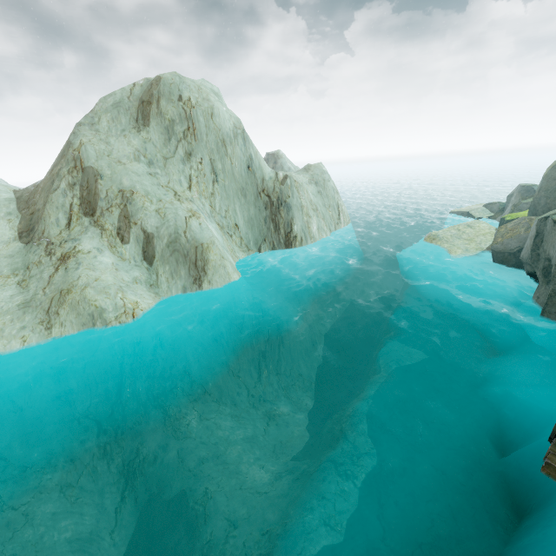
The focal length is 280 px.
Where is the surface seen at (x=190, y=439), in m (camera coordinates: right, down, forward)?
(-4.31, 7.96, 13.73)

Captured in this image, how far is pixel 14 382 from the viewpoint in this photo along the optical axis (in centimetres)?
1238

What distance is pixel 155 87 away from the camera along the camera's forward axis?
20.2 meters

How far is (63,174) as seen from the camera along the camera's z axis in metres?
17.4

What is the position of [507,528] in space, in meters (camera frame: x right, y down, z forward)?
(7.23, 7.88, 8.74)

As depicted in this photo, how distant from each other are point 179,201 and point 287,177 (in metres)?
9.73

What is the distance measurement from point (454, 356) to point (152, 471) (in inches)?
663

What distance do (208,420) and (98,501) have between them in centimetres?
543

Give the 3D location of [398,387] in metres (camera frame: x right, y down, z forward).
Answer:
(6.11, 5.54, 14.12)

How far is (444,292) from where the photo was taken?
19.9 m

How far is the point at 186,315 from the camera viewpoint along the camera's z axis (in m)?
16.5

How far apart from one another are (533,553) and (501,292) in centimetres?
1310

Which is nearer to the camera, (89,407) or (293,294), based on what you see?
(89,407)

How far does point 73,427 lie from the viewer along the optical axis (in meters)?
12.7

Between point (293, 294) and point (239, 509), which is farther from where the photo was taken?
point (293, 294)

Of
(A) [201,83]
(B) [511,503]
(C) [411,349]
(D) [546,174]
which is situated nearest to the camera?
(B) [511,503]

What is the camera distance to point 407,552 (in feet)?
27.2

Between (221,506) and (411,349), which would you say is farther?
(411,349)

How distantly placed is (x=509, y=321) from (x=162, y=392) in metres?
19.7

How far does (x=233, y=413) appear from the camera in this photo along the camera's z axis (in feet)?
53.0

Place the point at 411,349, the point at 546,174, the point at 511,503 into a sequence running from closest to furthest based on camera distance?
the point at 511,503 < the point at 411,349 < the point at 546,174

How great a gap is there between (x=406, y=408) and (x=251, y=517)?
7938mm

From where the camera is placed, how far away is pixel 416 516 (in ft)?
29.8
